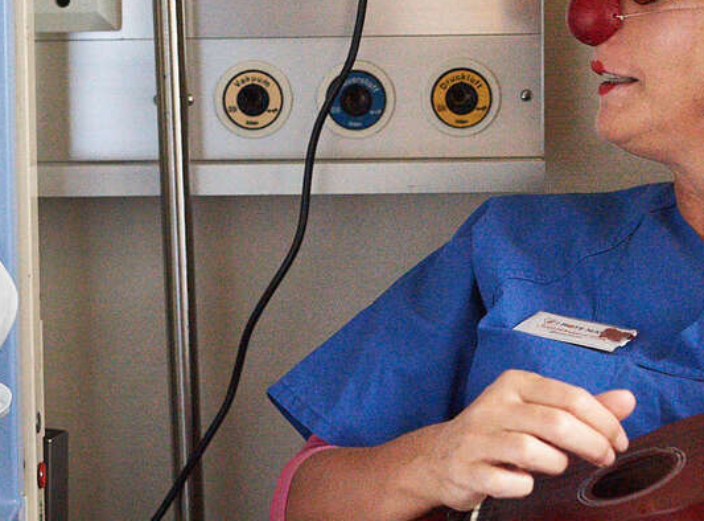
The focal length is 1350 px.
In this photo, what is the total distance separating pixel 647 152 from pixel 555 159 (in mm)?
387

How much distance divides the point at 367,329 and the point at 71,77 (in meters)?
0.56

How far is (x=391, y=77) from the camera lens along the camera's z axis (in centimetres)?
165

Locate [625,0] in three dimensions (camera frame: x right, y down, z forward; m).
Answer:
(0.28, -0.27, 1.38)

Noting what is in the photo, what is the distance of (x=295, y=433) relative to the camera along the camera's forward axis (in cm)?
184

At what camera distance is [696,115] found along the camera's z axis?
135 centimetres

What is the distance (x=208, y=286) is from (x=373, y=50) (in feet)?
1.31

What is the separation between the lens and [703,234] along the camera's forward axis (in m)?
1.40

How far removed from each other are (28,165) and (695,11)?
0.69m

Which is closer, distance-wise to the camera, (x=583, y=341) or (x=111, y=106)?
(x=583, y=341)

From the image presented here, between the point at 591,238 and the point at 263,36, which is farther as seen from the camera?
the point at 263,36

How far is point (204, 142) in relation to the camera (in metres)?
1.70

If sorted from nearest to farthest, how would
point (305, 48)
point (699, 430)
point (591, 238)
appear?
point (699, 430), point (591, 238), point (305, 48)

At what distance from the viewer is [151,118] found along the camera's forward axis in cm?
171

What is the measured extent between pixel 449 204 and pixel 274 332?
0.95ft

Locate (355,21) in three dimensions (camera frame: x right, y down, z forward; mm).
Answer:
(6, -284, 1623)

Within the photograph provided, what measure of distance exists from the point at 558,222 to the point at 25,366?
1.87ft

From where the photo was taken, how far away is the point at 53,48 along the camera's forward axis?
1.71 meters

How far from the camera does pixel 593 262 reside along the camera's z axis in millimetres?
1370

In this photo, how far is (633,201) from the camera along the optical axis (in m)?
1.45

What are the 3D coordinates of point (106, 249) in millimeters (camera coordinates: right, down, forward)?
(-320, -15, 1832)

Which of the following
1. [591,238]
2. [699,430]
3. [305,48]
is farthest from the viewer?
[305,48]
